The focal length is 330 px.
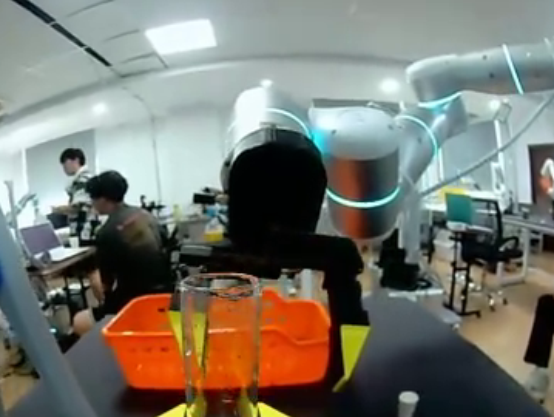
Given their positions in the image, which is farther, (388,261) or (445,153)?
(445,153)

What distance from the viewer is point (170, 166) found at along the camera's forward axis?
16.551 ft

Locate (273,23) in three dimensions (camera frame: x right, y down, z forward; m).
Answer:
(0.051, -1.837, 2.875)

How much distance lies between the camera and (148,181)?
5034mm

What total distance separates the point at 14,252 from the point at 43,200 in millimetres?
6120

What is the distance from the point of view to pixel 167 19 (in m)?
2.443

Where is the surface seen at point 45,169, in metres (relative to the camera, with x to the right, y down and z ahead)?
(-4.073, -0.952, 4.866)

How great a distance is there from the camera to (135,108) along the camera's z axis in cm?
451.9

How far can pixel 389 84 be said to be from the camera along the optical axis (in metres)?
4.475

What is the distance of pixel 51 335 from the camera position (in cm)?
17.5

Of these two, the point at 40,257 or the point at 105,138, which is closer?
the point at 40,257

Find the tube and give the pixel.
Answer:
(222, 339)

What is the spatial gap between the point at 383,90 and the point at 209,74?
8.703ft

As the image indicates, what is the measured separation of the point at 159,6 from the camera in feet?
7.263

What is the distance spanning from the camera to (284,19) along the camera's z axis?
2792mm

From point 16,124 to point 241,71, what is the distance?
3.105 m

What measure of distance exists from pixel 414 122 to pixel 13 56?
3227mm
